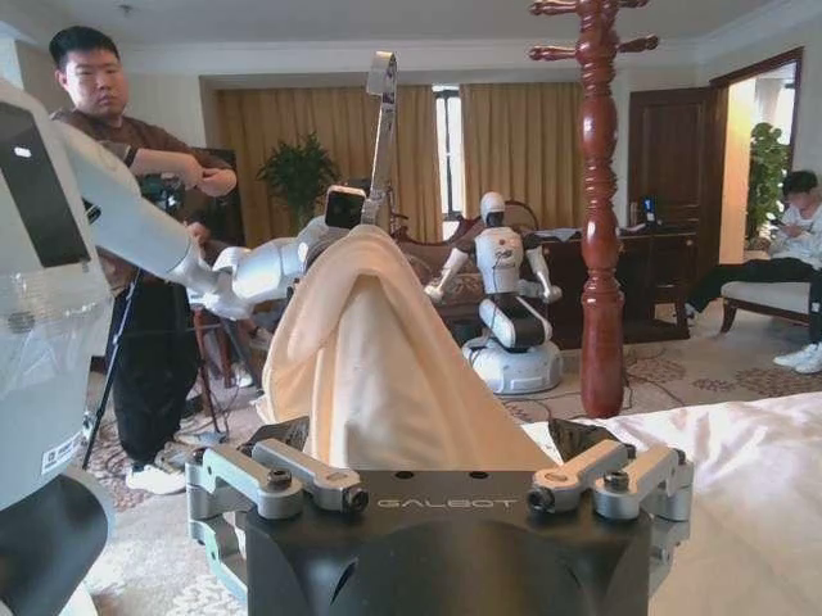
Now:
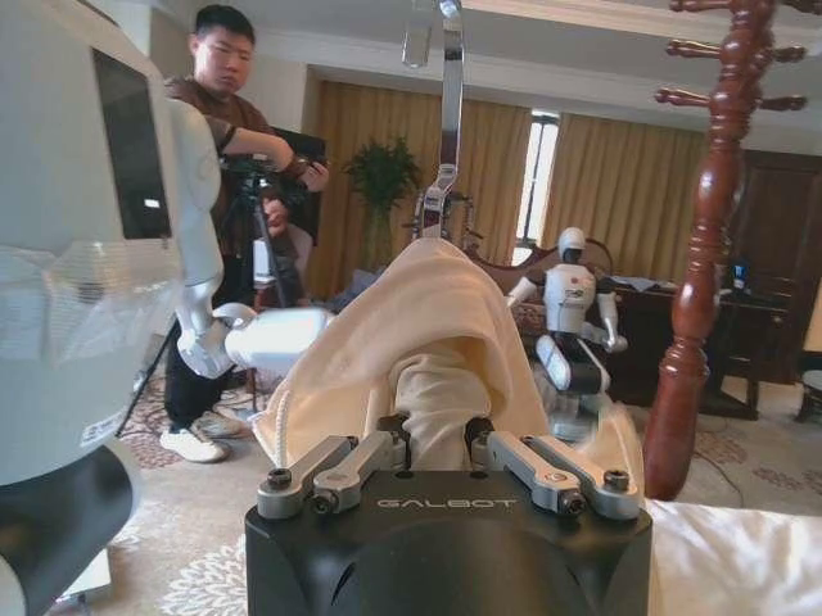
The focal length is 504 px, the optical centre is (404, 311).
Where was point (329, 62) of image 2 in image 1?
[222, 70]
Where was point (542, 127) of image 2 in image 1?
[446, 101]
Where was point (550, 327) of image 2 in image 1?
[488, 291]
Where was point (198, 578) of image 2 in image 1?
[193, 602]
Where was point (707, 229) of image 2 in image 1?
[596, 168]
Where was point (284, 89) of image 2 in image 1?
[180, 105]
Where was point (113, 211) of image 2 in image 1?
[26, 243]
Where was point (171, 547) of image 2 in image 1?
[159, 580]
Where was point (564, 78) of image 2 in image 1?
[456, 51]
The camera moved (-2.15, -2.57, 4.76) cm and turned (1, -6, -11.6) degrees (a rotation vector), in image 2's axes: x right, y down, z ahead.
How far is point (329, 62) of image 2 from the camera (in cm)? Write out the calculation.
Match in image 1: (222, 70)
Lens distortion: small
With the camera's turn undone = (222, 70) rotated by (-1, 6, 11.6) degrees = (329, 62)
Shift in x = 329 − 329 = 0 px, too small to triangulate
Depth by eye ≈ 422.4 cm
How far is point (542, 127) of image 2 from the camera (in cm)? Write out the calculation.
Match in image 1: (446, 101)
Lens distortion: small
With the camera's turn undone = (446, 101) rotated by (-1, 6, 11.6) degrees = (540, 126)
Shift in x = 540 − 542 = -2 px, too small to triangulate
Depth by eye ≈ 496.2 cm
